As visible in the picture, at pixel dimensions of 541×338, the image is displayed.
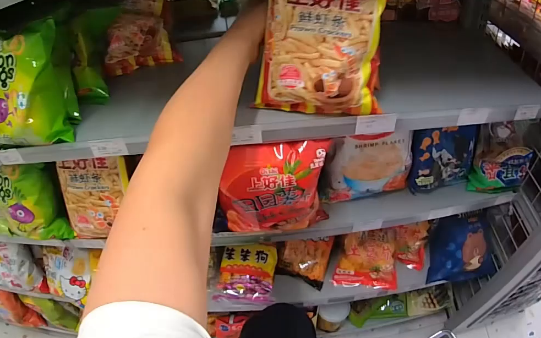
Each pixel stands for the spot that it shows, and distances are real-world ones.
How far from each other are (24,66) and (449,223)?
0.81 m

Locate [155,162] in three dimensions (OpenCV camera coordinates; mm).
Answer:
(-87, -4, 246)

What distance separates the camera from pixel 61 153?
39.9 centimetres

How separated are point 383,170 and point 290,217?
0.617 ft

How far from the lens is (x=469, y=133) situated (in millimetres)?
530

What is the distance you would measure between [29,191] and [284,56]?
1.543 ft

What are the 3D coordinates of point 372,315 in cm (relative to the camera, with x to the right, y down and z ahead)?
(28.9, 42.2, 87.6)

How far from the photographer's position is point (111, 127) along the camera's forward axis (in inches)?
16.96

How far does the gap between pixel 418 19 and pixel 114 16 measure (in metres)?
0.60

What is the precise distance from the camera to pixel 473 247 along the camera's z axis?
24.72 inches

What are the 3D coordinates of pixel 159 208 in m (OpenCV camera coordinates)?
(-0.076, 0.028, 0.226)

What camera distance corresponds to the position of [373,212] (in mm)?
565

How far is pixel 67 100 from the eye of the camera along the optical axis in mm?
421

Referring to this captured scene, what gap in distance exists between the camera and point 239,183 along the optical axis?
16.42 inches

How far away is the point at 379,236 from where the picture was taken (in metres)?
0.69

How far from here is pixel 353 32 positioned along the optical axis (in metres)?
0.33
